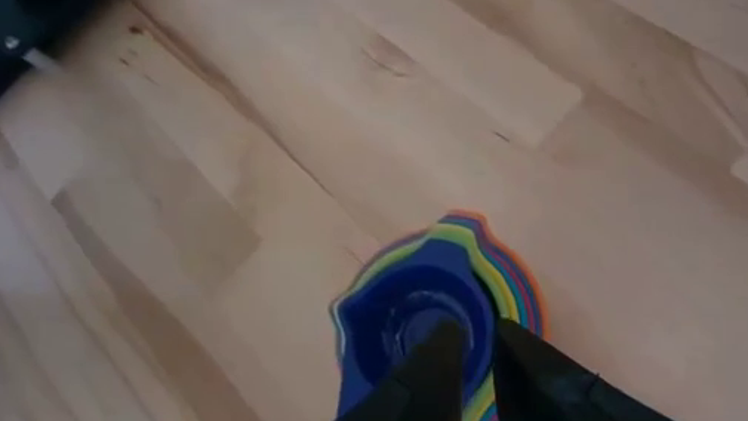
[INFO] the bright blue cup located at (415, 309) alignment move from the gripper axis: 2.0 centimetres left; 2.3 centimetres down
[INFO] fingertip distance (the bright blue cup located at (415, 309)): 7.1 centimetres
